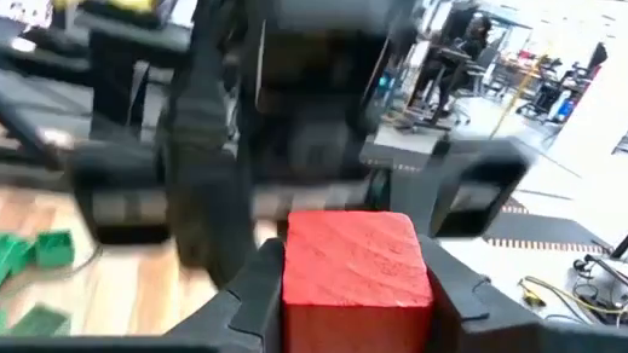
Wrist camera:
real distance pixel (399, 305) to pixel (159, 261)	42.7 cm
pixel (155, 27) z-depth	86.3 cm
d(pixel (155, 27), pixel (109, 163))	83.8 cm
